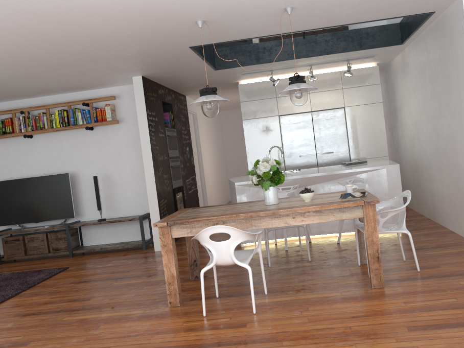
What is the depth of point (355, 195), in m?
4.06
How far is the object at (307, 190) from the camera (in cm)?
411.5
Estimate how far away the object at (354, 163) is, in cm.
649.3
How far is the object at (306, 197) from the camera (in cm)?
411.6
